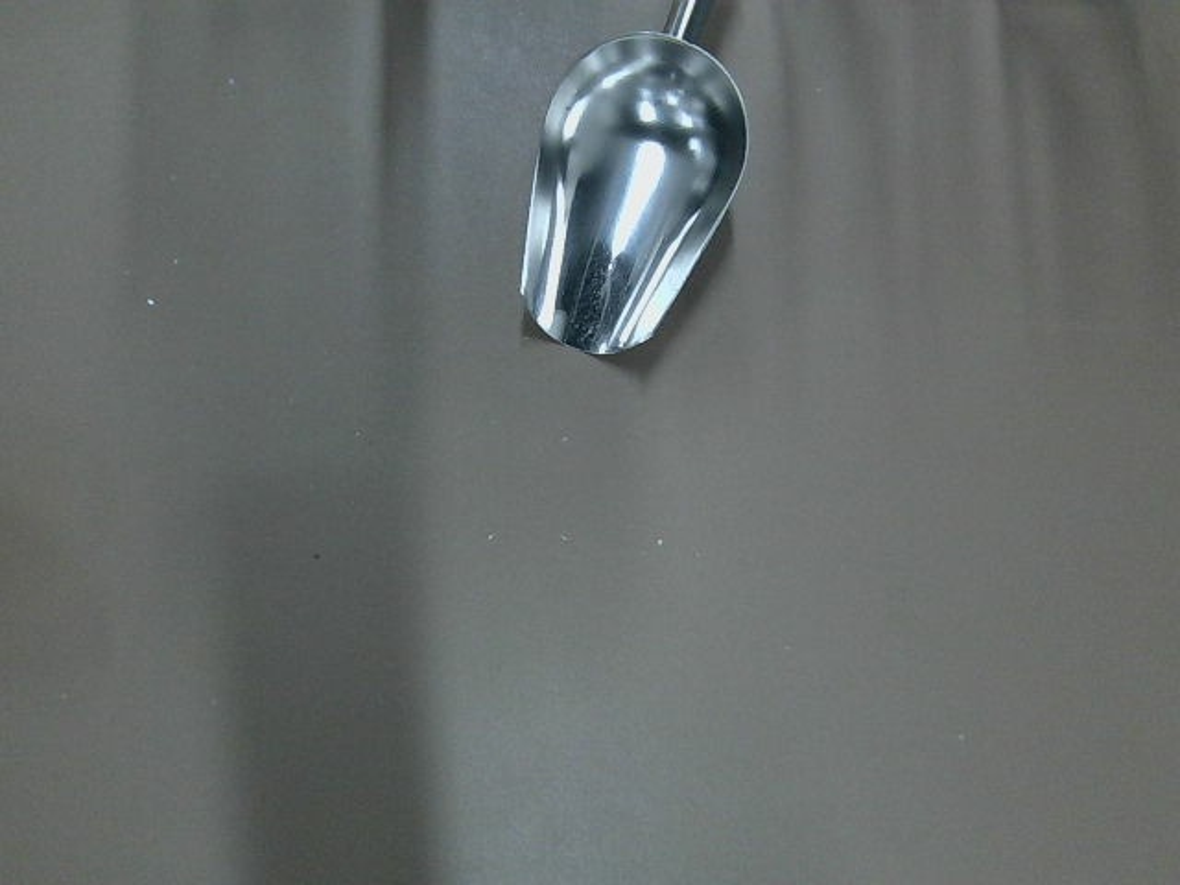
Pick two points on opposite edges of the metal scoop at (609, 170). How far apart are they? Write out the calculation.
Physical span ≈ 9.4 cm
Endpoints: (537, 158), (734, 191)
Span in pixels = √((734 − 537)² + (191 − 158)²) = 200 px
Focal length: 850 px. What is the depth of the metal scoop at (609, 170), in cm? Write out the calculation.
Depth = focal length × physical span ÷ span in pixels = 850 × 9.4 ÷ 200 = 40.0 cm
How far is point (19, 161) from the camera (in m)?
0.418
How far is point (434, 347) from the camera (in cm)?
42.2
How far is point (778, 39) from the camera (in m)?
0.447
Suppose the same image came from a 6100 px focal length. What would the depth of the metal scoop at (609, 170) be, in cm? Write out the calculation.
Depth = focal length × physical span ÷ span in pixels = 6100 × 9.4 ÷ 200 = 286.7 cm
